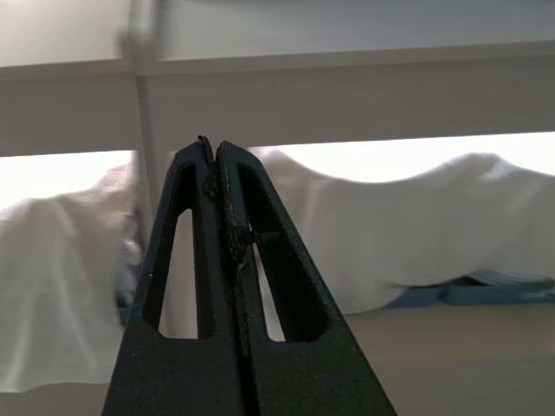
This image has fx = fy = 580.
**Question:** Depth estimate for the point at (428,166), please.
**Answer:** 0.80 m.

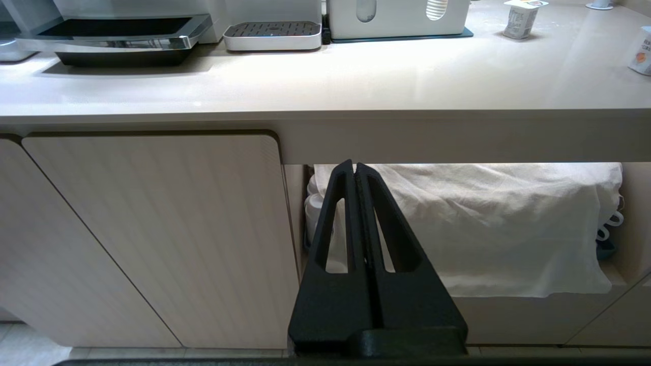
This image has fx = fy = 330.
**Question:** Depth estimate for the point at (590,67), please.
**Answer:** 0.57 m.

